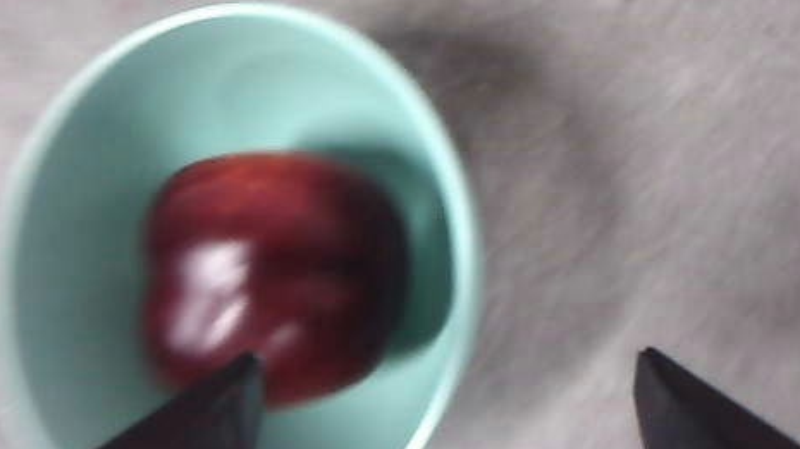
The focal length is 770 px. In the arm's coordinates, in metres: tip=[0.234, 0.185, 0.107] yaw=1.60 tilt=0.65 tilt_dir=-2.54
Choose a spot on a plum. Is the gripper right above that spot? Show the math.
Plum: pixel (274, 272)
Where the gripper would land: (565, 356)
Error right in the image ≈ -0.050 m
Error up in the image ≈ 0.018 m
Image right, in the arm's axes = (cos(yaw), sin(yaw)) = (cos(1.60), sin(1.60)) = (-0.029, 1.000)
Image up, in the arm's axes = (-sin(yaw), cos(yaw)) = (-1.000, -0.029)
Move = error right × image right + error up × image up = -0.050 × (-0.029, 1.000) + 0.018 × (-1.000, -0.029) = (-0.017, -0.051) m
Target = tip + move = (0.234, 0.185) + (-0.017, -0.051) = (0.217, 0.134) m
Distance to move = √((-0.017)² + (-0.051)²) = 0.054 m
Lined up (within 0.02 m)? 0.054 ≥ 0.02, so no
